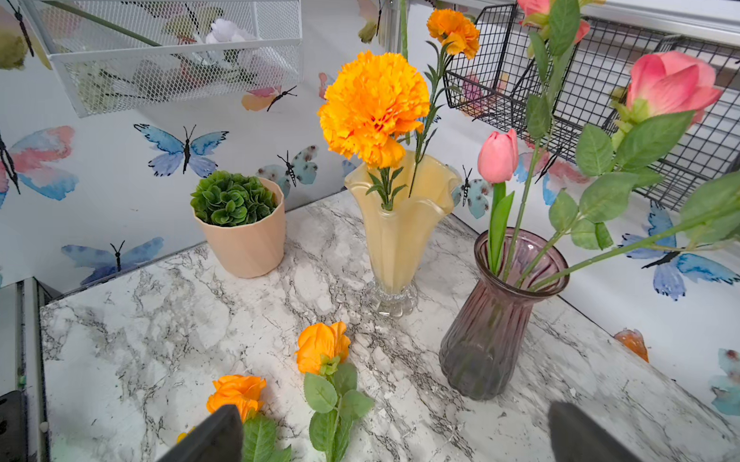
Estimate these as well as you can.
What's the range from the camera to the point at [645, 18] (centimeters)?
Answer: 36.5 centimeters
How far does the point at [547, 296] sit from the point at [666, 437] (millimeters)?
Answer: 319 millimeters
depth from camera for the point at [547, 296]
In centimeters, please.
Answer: 29.5 centimeters
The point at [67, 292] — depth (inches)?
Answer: 23.1 inches
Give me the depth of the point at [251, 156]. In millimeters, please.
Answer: 680 millimeters
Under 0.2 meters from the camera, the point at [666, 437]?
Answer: nope
